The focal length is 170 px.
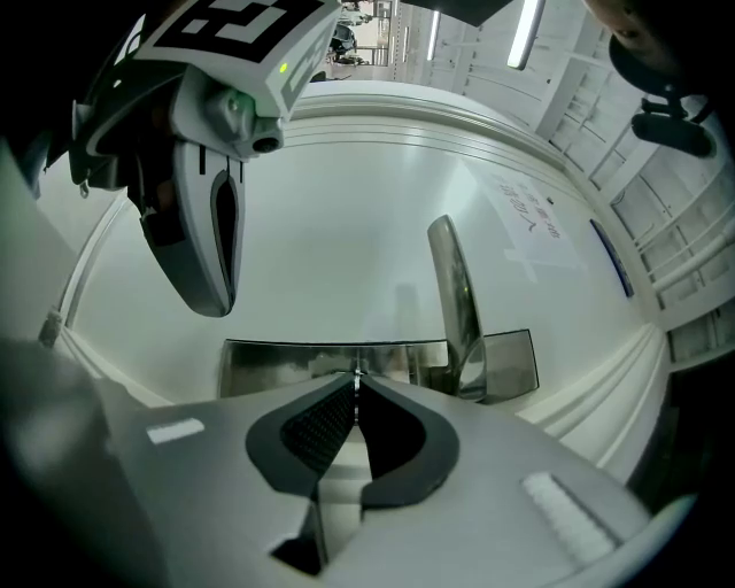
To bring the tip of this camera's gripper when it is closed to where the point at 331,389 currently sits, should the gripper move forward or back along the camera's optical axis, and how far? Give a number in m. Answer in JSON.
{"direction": "back", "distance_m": 0.020}

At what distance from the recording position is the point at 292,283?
177 millimetres

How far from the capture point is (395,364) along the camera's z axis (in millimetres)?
136

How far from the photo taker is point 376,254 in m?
0.195

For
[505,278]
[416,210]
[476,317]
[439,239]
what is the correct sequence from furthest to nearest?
[416,210] > [505,278] > [439,239] > [476,317]

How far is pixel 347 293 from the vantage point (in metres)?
0.173

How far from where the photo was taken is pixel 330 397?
8.1cm

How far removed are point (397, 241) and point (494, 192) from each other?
0.265 meters

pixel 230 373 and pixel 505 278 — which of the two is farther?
pixel 505 278

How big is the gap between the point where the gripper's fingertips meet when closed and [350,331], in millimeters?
53

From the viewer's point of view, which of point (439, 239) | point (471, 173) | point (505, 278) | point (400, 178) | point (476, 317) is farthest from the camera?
point (471, 173)

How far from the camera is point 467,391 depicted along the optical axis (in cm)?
8.6

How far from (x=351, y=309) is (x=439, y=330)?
8.8 cm

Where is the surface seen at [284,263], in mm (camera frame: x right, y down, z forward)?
(-93, -30, 187)

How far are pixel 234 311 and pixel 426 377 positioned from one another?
0.199 meters

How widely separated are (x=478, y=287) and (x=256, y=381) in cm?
24.8

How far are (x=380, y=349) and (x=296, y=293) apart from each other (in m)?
0.101

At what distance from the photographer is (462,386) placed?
0.087m

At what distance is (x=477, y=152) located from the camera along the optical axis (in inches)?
14.23

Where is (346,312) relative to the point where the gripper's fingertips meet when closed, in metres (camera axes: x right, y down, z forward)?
(-0.012, -0.031, 0.058)

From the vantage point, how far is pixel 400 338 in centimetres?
15.6

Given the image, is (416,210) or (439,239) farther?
(416,210)

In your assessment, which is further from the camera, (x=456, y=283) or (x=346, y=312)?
(x=346, y=312)

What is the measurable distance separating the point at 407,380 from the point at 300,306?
12.0 centimetres

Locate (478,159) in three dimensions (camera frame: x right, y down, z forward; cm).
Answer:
(29.1, -33.8, 33.7)

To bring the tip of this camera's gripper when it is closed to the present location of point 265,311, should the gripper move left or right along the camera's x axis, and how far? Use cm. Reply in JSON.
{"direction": "left", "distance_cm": 9.5}

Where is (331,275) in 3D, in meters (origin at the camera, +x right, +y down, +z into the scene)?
(-0.037, -0.016, 0.182)
